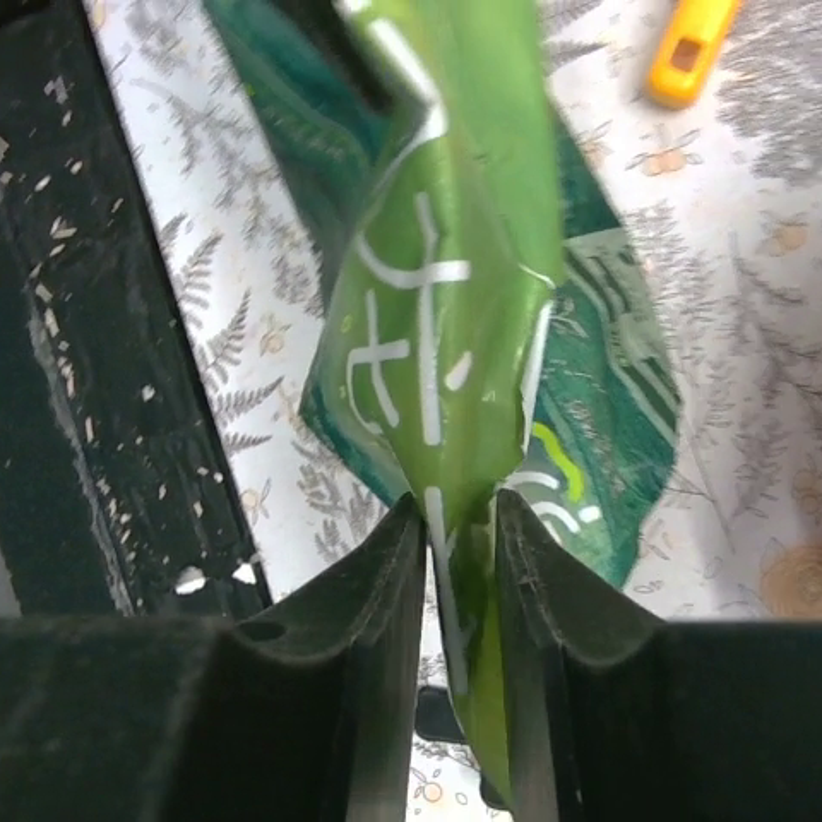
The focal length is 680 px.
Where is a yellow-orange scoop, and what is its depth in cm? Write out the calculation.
Pixel: (697, 29)
Endpoints: (665, 38), (717, 59)
Size in the image = √((717 − 665)² + (59 − 38)²) = 56 px
Real size ≈ 2.2 cm
Distance = focal length × real size / size in the image = 680 × 2.2 / 56 = 26.7 cm
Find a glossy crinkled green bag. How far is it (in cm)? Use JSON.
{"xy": [492, 355], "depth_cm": 12.7}
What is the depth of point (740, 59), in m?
0.286
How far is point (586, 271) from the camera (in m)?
0.213
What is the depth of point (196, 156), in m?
0.309
